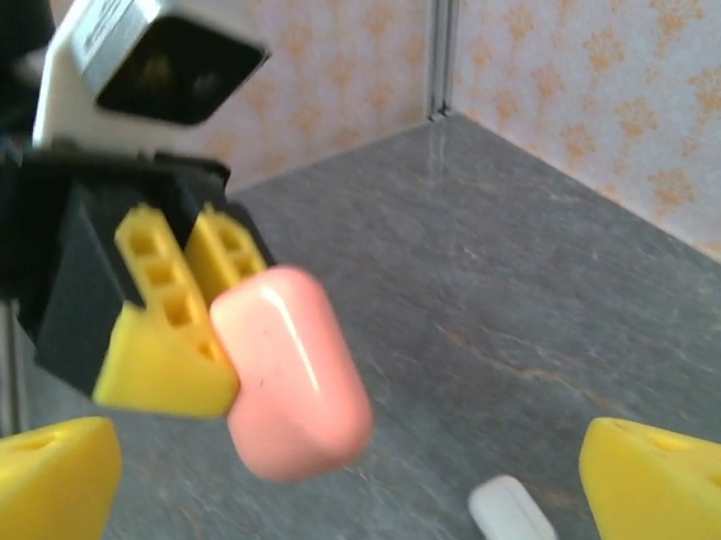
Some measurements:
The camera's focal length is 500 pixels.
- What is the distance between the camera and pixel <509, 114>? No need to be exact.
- About 786 millimetres
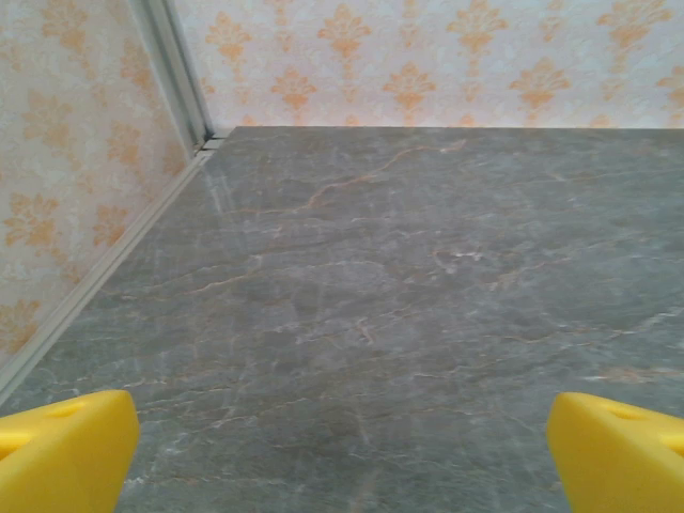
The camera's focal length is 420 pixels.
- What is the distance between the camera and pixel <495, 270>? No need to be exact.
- About 312 millimetres
